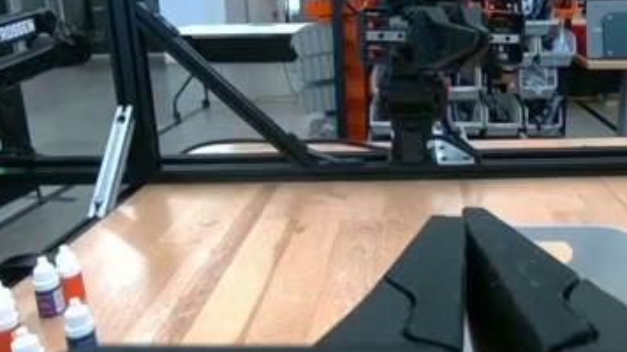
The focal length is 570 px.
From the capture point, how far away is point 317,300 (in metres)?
0.49

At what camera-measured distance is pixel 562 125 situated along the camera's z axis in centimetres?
226.6

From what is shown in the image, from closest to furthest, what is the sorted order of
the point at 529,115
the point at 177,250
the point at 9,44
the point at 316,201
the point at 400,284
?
the point at 400,284
the point at 177,250
the point at 316,201
the point at 9,44
the point at 529,115

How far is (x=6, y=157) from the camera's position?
859 millimetres

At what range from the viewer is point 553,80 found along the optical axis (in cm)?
213.0

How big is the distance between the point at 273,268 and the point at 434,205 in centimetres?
21.3

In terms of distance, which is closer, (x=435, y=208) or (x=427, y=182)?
(x=435, y=208)

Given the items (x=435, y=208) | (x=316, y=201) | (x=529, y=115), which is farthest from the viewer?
(x=529, y=115)

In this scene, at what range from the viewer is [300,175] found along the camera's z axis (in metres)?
0.77

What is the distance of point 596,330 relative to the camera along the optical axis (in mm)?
59

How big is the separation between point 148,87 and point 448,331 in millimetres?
762

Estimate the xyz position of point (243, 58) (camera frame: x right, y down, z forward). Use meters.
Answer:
(-0.566, -0.986, 4.875)

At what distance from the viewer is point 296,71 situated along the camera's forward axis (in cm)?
290.7

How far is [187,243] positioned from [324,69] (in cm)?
227.3

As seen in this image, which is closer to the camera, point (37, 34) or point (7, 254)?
point (37, 34)

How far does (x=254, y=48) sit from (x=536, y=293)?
491.6 centimetres

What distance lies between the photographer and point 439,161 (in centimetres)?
74.9

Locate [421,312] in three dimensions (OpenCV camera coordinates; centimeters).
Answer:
(1.3, 1.6, 6.6)

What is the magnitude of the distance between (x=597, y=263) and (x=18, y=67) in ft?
2.61

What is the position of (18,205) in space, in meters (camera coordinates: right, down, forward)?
(-1.512, 0.141, 3.260)

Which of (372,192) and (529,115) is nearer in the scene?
(372,192)

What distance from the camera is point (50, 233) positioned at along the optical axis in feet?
9.35

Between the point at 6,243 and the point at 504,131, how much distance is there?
2.22 m
